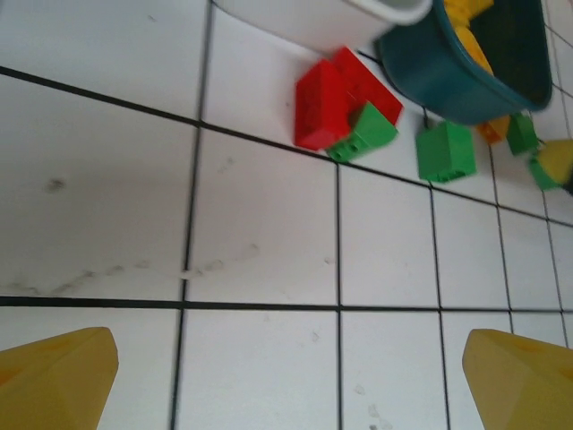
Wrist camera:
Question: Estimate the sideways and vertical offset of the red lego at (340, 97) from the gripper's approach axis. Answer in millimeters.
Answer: Right: 32mm and up: 41mm.

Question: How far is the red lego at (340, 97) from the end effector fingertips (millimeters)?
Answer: ~169mm.

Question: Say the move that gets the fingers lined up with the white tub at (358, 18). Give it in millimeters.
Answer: Right: 43mm and up: 86mm.

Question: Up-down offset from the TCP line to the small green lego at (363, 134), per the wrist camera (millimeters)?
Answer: Up: 19mm.

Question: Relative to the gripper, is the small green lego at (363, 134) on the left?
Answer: No.

